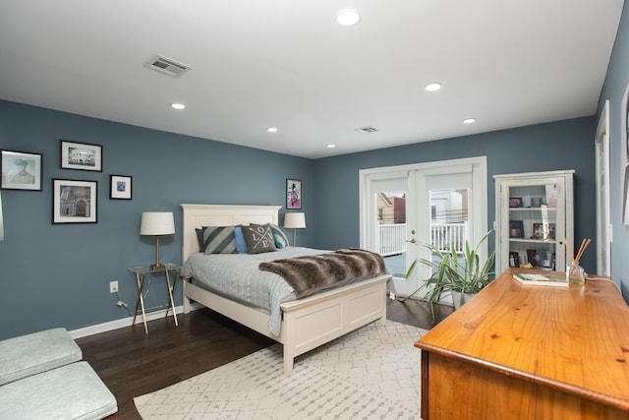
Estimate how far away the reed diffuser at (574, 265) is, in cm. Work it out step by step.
Opposite edges: (582, 240), (583, 284)
Physical span ≈ 23.9 cm
Span in pixels = √((583 - 582)² + (284 - 240)²) = 44 px
Focal length ≈ 320 px
Distance = focal length · physical span / span in pixels = 320 · 23.9 / 44 = 173.8 cm
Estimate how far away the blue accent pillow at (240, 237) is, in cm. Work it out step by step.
Opposite edges: (237, 225), (242, 253)
Physical span ≈ 36.6 cm
Span in pixels = √((242 - 237)² + (253 - 225)²) = 28 px
Distance = focal length · physical span / span in pixels = 320 · 36.6 / 28 = 418.3 cm
